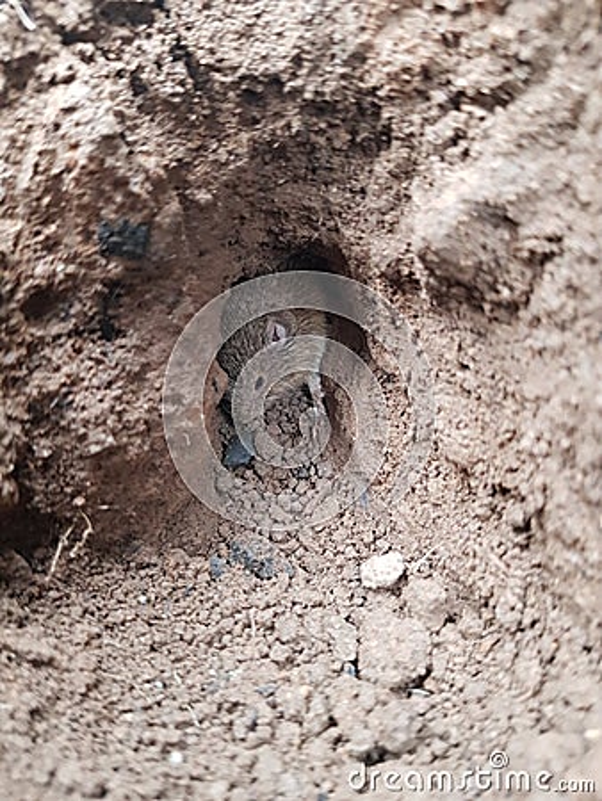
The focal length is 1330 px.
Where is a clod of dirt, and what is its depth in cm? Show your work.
Position in the image: (392, 650)
Endpoints: (371, 613), (414, 684)
Apparent span = sqrt((414 - 371)^2 + (684 - 613)^2) = 83 px
True span: about 2.0 cm
Depth = focal length * true span / apparent span = 1330 * 2.0 / 83 = 32.0 cm
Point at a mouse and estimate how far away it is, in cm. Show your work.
Position in the image: (280, 342)
Endpoints: (228, 467), (303, 308)
Apparent span = sqrt((303 - 228)^2 + (467 - 308)^2) = 176 px
True span: about 4.9 cm
Depth = focal length * true span / apparent span = 1330 * 4.9 / 176 = 37.0 cm
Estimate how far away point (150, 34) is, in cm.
32.4
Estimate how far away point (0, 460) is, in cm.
31.7
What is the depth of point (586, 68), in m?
0.286
